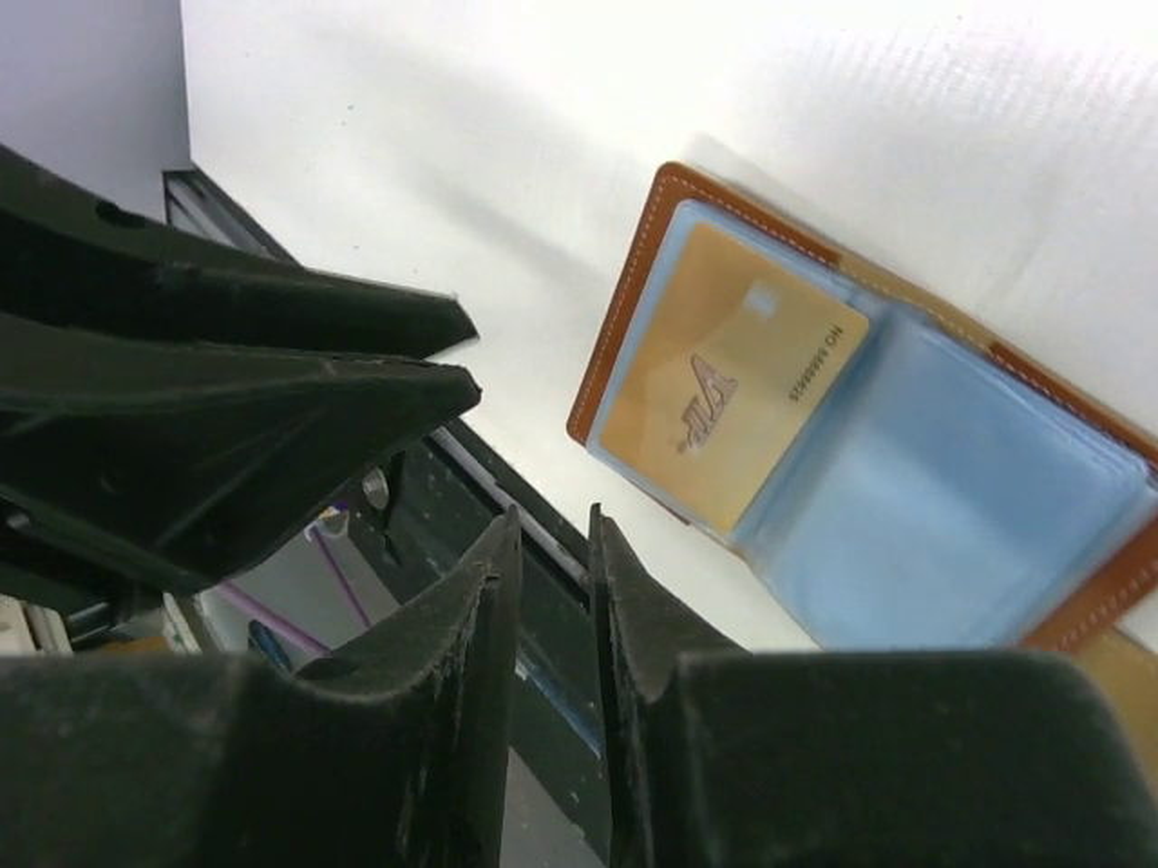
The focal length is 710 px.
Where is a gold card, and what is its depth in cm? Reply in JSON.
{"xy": [746, 344], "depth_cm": 19.9}
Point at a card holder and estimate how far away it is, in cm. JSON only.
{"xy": [927, 510], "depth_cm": 18.0}
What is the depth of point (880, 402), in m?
0.183
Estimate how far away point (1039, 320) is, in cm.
16.0
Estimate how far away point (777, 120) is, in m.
0.194
